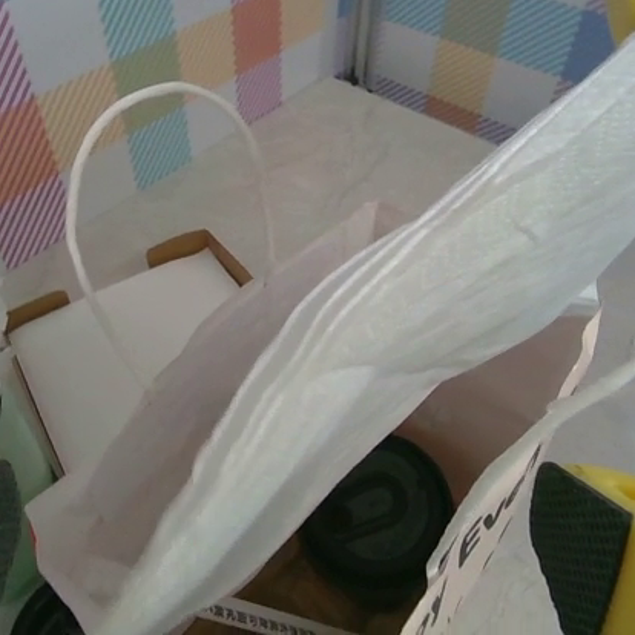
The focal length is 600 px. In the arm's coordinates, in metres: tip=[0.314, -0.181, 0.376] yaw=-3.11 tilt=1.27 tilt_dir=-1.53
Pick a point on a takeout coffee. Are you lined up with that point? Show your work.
Takeout coffee: pixel (379, 520)
Going straight down, the gripper lands at: (275, 496)
Offset right in the picture ~ 0.054 m
Offset up in the picture ~ 0.101 m (measured in the arm's xy plane; from this camera angle, the point appears below the landing spot)
Picture right, in the arm's axes = (cos(yaw), sin(yaw)) = (cos(-3.11), sin(-3.11)) = (-1.000, -0.032)
Picture up, in the arm's axes = (-sin(yaw), cos(yaw)) = (0.032, -1.000)
Move = offset right * picture right + offset up * picture up = 0.054 * (-1.000, -0.032) + 0.101 * (0.032, -1.000) = (-0.051, -0.103) m
New position = tip + move = (0.314, -0.181) + (-0.051, -0.103) = (0.263, -0.284) m
Distance to move = sqrt((-0.051)**2 + (-0.103)**2) = 0.115 m
Lined up (within 0.02 m)? 0.115 >= 0.02, so no
